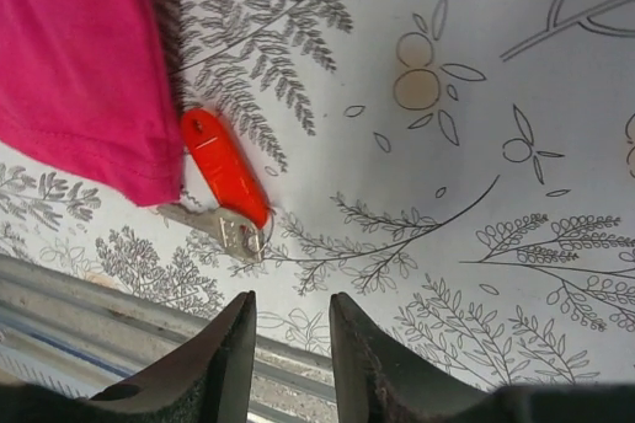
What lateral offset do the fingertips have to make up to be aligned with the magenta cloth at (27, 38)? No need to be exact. Left: 9 cm
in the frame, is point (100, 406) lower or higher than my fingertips Lower
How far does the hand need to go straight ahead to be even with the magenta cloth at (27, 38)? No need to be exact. 7 cm
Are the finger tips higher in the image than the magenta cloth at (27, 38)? No
